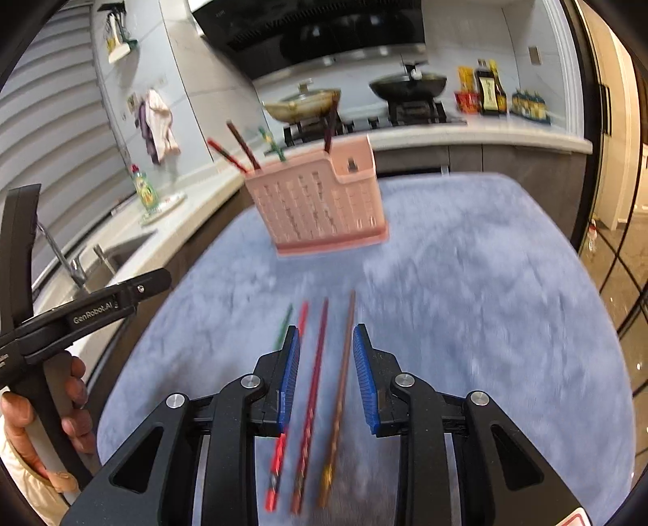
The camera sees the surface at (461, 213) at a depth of 35.7 cm.
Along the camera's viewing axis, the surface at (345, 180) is 30.4 cm out.
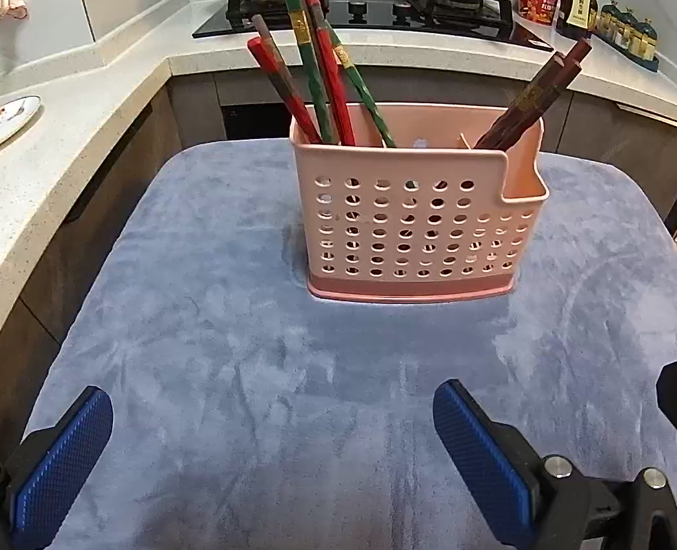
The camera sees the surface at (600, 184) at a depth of 44.9 cm.
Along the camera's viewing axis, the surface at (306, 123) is 21.3 cm out.
